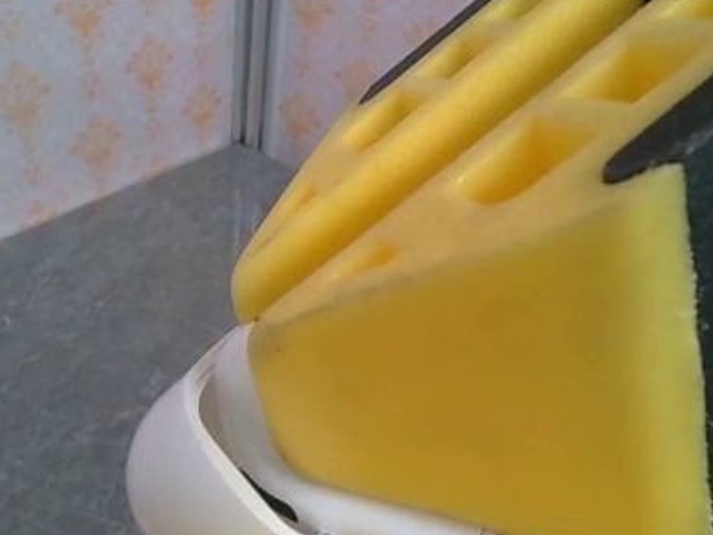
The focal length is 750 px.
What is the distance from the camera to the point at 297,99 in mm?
859

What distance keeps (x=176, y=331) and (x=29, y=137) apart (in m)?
0.230

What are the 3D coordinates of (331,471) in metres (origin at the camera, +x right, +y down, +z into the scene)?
(-0.002, 0.018, 0.066)

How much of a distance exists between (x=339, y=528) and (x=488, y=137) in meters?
0.038

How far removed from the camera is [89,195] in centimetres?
74.8

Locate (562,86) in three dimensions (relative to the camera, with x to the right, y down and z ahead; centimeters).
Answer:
(1.8, -1.6, 6.6)

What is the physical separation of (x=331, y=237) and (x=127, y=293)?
554 millimetres

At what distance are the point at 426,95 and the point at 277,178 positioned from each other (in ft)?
2.387

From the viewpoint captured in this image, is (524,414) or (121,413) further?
(121,413)

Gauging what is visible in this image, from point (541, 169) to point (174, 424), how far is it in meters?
0.038

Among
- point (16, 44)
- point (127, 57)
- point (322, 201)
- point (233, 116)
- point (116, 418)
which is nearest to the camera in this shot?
point (322, 201)

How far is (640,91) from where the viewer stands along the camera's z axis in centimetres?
6.4

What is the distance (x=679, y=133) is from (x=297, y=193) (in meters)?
0.050

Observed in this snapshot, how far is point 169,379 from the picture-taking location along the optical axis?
53.0 cm

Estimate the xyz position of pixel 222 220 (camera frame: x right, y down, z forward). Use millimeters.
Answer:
(-124, -43, 718)

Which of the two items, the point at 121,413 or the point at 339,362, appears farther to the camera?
the point at 121,413

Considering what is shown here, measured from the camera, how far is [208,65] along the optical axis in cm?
81.9

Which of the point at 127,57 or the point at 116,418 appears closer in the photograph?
the point at 116,418

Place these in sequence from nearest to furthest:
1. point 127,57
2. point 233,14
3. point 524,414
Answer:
point 524,414 → point 127,57 → point 233,14

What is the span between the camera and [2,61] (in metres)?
0.620

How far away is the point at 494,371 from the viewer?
0.178 feet

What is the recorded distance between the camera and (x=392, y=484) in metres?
0.063

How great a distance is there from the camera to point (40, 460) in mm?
456
